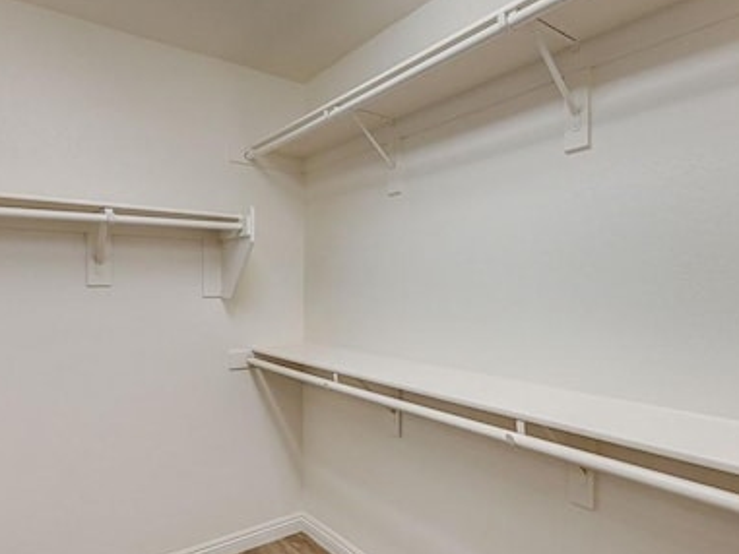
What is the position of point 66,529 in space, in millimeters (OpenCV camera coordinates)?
(-1157, 1002, 2163)

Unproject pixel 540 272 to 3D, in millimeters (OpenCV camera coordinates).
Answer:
(514, -14, 1402)

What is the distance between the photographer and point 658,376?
3.59 feet

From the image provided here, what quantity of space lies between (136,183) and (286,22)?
36.5 inches

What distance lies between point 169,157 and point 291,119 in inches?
25.2

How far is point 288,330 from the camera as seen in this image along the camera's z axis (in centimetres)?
267

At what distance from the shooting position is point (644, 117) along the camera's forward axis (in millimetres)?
1147

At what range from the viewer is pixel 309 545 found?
2494mm

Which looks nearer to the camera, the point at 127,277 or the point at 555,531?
the point at 555,531

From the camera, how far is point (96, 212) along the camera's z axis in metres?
2.10

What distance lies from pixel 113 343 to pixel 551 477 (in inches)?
72.1

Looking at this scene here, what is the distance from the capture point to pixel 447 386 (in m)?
1.44

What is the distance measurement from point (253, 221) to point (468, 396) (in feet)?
4.34

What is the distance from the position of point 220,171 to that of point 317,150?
46 cm

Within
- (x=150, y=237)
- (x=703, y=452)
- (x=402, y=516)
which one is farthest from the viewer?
(x=150, y=237)

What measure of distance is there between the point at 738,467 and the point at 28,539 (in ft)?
7.95

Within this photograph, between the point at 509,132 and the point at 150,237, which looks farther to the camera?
the point at 150,237

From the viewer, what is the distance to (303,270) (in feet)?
8.92

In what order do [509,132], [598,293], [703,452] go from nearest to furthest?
[703,452]
[598,293]
[509,132]

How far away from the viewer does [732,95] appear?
0.98 meters

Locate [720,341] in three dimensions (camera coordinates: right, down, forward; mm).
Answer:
(785, 145, 978)

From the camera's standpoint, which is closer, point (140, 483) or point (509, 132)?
point (509, 132)

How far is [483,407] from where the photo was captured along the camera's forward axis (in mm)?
1199
